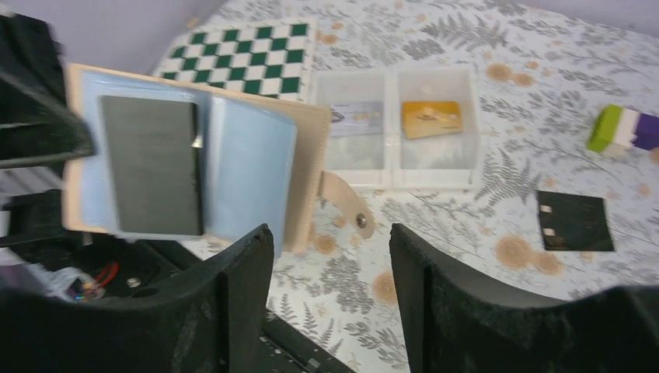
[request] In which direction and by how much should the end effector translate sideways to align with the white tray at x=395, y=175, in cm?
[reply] My estimate is 8.6 cm right.
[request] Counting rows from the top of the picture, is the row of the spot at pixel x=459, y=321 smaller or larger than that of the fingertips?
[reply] The row number is larger for the spot at pixel x=459, y=321.
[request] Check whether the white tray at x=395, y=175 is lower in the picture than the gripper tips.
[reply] No.
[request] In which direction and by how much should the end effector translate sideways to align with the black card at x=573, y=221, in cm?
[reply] My estimate is 32.4 cm right.
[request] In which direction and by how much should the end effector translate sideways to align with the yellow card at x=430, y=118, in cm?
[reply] My estimate is 15.5 cm right.
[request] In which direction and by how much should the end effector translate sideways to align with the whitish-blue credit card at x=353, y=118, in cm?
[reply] My estimate is 3.5 cm right.
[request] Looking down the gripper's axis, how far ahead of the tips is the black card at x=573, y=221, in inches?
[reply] Approximately 6.8 in.
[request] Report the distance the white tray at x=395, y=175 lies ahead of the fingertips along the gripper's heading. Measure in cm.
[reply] Something like 23.1 cm.
